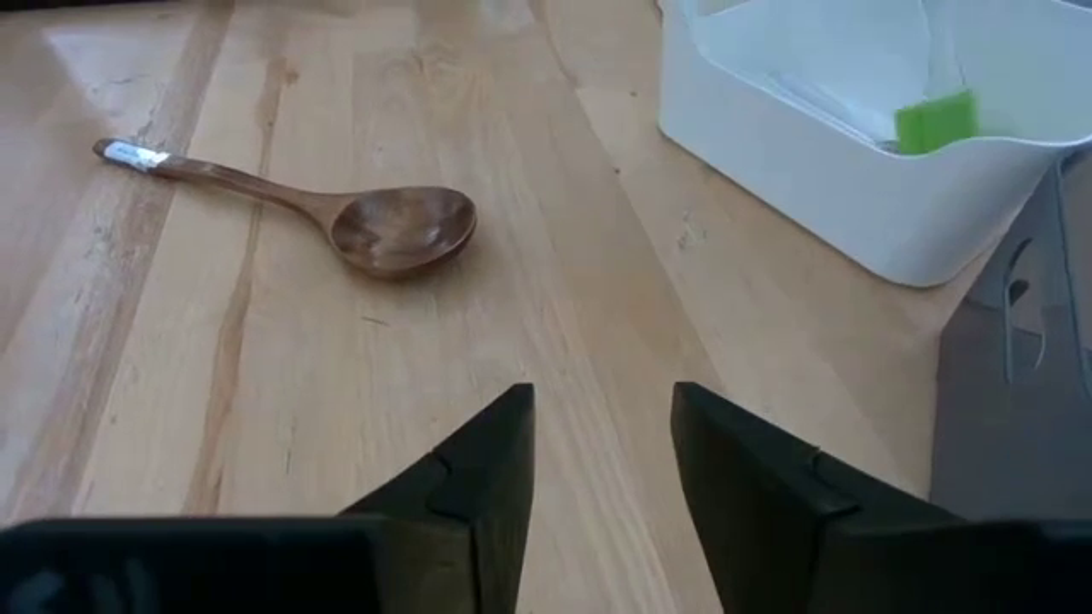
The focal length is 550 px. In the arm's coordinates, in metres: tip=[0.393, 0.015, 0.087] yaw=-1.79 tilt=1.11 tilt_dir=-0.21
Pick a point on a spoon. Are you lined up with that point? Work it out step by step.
Spoon: pixel (400, 229)
Spot straight below the gripper: (588, 561)
Offset right in the image: about -0.078 m
Offset up in the image: about 0.135 m
Image right, in the arm's axes = (cos(yaw), sin(yaw)) = (cos(-1.79), sin(-1.79)) = (-0.217, -0.976)
Image up, in the arm's axes = (-sin(yaw), cos(yaw)) = (0.976, -0.217)
Move = offset right * image right + offset up * image up = -0.078 * (-0.217, -0.976) + 0.135 * (0.976, -0.217) = (0.149, 0.047) m
Goal = tip + move = (0.393, 0.015) + (0.149, 0.047) = (0.542, 0.062) m
Distance to move = sqrt(0.149^2 + 0.047^2) = 0.156 m
Lined up (within 0.02 m)? 0.156 >= 0.02, so no
